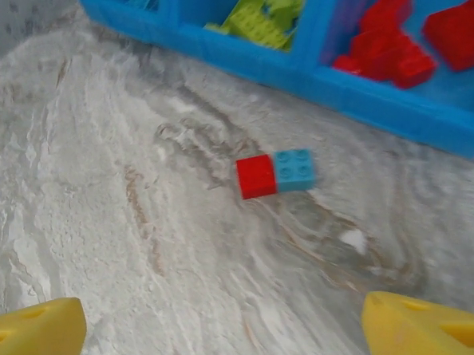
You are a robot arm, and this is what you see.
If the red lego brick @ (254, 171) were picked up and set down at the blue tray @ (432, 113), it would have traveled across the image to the right.
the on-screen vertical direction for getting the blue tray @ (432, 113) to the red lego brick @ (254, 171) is down
